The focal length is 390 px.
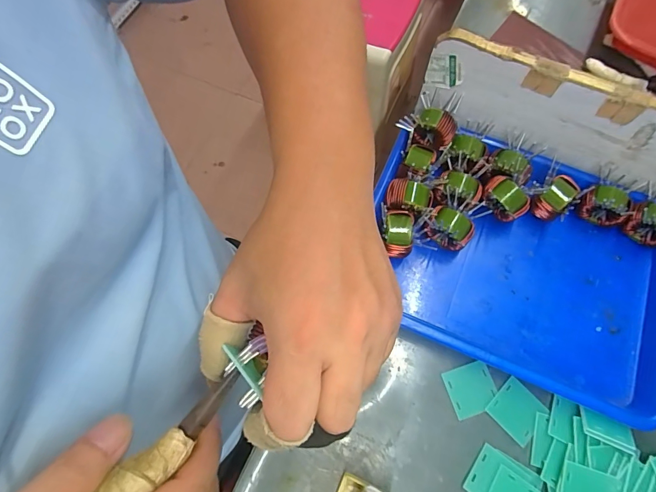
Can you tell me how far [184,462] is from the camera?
20.4 cm

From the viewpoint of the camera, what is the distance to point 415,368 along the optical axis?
38.6cm

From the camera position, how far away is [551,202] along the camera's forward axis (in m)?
0.417

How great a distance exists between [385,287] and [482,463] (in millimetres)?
257

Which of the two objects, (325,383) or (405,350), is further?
(405,350)

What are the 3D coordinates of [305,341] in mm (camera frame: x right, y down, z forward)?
(-10, 43, 175)

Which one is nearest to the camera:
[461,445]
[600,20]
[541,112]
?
[461,445]

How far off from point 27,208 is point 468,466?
38.5cm

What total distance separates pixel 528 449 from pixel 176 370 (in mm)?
324

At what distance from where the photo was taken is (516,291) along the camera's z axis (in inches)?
16.29

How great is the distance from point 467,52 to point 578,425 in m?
0.374

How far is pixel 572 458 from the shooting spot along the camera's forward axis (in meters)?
0.347

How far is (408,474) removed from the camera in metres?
0.354

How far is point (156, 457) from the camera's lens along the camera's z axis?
19.8cm

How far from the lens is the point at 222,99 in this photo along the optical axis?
4.874ft

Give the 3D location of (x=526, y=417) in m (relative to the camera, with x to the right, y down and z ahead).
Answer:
(0.192, 0.165, 0.371)

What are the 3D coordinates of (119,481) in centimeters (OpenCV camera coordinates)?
(-10.1, 11.5, 19.1)

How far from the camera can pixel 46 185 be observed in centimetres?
17.5

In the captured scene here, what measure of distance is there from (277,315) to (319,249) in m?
0.037

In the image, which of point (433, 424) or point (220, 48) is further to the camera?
point (220, 48)

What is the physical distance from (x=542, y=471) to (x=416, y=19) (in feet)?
3.482

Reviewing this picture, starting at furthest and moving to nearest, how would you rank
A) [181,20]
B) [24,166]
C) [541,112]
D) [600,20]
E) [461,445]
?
1. [181,20]
2. [600,20]
3. [541,112]
4. [461,445]
5. [24,166]

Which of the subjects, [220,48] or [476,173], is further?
[220,48]
